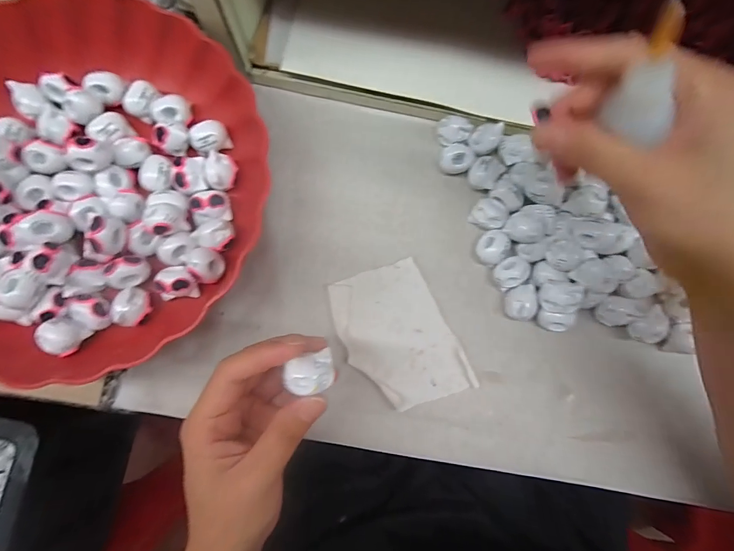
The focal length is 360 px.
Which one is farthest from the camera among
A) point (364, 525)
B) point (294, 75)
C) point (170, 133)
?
point (364, 525)

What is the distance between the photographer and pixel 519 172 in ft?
0.874

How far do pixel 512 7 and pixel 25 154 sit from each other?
0.367 metres

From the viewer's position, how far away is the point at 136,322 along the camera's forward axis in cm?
23.6

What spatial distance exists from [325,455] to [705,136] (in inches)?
13.11

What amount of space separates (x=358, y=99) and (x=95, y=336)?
25.2 cm

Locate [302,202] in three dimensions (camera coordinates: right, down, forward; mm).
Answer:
(-49, -56, 273)

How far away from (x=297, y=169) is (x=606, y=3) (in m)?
0.254

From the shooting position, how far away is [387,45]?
0.288 meters

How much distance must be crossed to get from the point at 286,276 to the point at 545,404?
0.681ft

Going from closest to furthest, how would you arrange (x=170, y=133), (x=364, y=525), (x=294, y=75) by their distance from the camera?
1. (x=170, y=133)
2. (x=294, y=75)
3. (x=364, y=525)

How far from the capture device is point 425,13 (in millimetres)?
289

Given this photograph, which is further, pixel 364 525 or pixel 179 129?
pixel 364 525

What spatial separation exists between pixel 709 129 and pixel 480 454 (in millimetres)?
216

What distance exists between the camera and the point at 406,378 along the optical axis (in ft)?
0.835

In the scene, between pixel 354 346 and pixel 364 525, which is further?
pixel 364 525

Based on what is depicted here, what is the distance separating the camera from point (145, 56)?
26.4cm

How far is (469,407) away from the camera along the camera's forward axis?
254 millimetres

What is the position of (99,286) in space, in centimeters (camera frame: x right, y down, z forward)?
(-17.7, 0.7, 23.7)

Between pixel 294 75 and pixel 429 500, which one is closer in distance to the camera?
pixel 294 75

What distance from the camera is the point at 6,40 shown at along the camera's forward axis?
24.3cm

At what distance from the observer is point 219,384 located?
0.584ft

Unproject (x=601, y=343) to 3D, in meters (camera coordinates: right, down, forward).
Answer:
(0.174, 0.051, 0.267)
